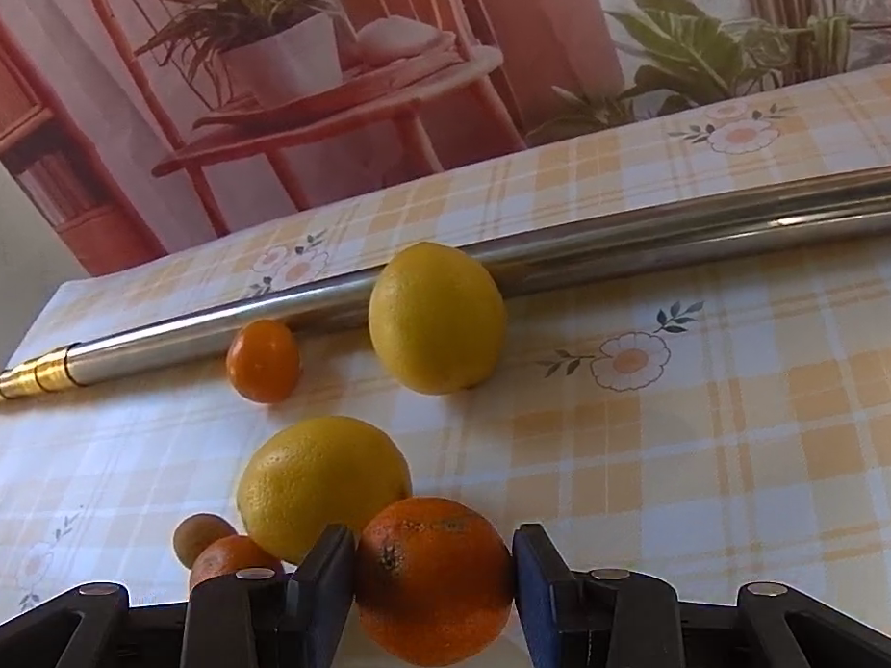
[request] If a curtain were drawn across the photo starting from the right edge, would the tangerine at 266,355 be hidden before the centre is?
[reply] no
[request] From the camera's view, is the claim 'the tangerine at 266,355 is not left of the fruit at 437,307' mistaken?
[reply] yes
